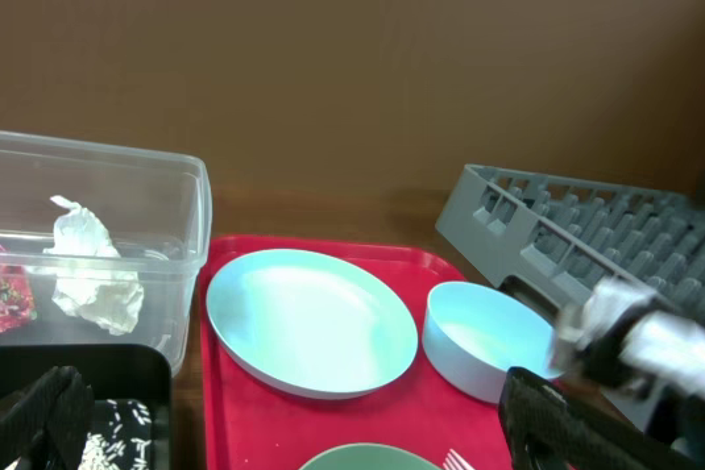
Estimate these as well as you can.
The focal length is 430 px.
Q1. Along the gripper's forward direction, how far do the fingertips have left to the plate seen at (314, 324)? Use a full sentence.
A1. In the gripper's forward direction, the gap from the tips to the plate seen at (314, 324) measures 0.240 m.

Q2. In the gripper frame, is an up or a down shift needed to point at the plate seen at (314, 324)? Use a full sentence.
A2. In the gripper frame, the vertical direction toward the plate seen at (314, 324) is down.

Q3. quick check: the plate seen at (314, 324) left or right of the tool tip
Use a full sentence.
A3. Relative to the gripper, the plate seen at (314, 324) is on the right.

